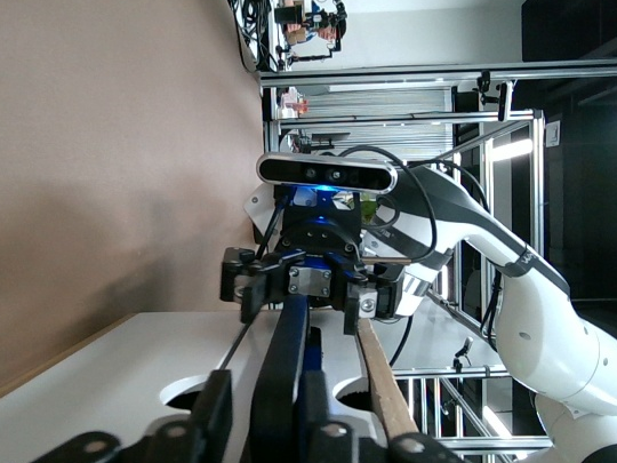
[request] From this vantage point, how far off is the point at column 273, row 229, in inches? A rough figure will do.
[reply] 15
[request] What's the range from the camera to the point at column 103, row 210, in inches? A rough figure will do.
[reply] 14
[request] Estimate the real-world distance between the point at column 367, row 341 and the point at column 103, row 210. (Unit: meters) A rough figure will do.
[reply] 0.24
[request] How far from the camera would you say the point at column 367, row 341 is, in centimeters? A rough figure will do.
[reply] 29
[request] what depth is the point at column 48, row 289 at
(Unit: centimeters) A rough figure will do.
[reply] 28
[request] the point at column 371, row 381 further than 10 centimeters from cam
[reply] yes
